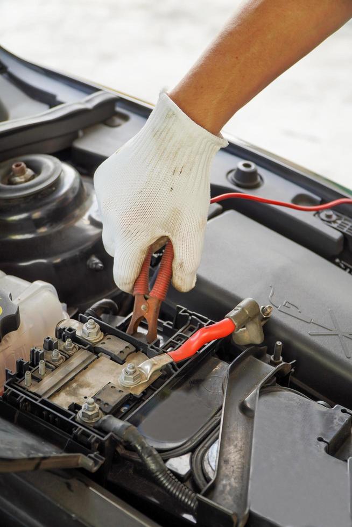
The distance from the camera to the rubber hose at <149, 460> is 76 cm.
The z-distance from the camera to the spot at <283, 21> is 86 cm.
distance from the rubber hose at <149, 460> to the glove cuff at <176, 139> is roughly 30 cm
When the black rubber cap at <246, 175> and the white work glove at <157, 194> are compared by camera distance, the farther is the black rubber cap.
